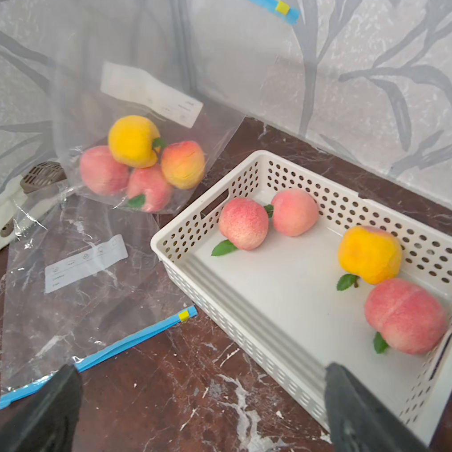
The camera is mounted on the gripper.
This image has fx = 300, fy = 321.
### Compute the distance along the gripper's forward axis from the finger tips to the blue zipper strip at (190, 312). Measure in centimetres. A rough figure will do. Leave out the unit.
26

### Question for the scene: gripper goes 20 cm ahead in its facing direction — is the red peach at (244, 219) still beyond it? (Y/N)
Y.

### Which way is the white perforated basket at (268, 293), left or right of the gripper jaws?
right

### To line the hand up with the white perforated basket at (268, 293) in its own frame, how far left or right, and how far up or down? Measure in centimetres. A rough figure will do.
10 right, 21 down

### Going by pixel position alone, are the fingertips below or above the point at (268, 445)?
Above.

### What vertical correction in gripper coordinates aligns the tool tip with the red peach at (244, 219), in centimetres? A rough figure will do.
13 down

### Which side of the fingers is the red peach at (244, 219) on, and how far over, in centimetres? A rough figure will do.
6 right

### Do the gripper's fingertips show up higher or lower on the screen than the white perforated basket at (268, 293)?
Lower.

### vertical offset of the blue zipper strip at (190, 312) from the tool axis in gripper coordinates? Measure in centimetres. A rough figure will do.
23 down

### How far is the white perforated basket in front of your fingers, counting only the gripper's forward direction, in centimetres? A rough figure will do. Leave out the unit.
27

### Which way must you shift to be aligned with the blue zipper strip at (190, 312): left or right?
left

